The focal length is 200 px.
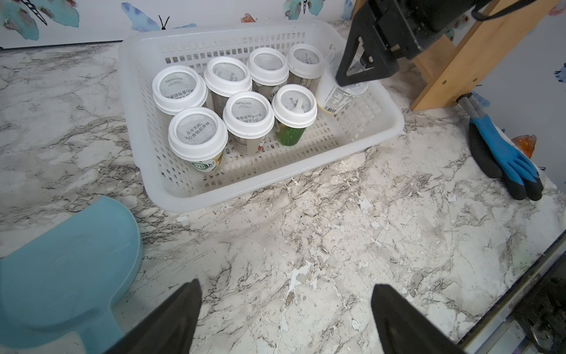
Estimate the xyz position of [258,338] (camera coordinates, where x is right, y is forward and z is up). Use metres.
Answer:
(-0.033, 0.242, -0.181)

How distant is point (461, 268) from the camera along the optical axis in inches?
12.92

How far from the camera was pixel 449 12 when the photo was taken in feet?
0.533

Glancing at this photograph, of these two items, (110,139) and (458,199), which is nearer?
(110,139)

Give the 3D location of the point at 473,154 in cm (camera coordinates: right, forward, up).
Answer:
(42.7, 44.9, 5.6)

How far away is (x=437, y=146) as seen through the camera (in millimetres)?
444

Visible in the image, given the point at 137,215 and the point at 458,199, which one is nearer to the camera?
the point at 137,215

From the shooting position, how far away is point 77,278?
233 millimetres

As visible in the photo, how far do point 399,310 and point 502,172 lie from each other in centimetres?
55.7

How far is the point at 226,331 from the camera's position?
239 millimetres

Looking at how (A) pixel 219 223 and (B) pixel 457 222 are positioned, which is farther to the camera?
(B) pixel 457 222

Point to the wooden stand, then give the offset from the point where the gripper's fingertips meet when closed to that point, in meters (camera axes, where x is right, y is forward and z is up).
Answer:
(459, 61), offset (0.342, 0.294, 0.270)

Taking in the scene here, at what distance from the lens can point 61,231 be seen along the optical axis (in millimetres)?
249

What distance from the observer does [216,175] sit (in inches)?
12.37

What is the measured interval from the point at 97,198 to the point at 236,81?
24.7cm

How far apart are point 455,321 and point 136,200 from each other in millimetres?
493

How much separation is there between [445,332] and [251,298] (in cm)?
28.0

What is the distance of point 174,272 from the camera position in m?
0.255
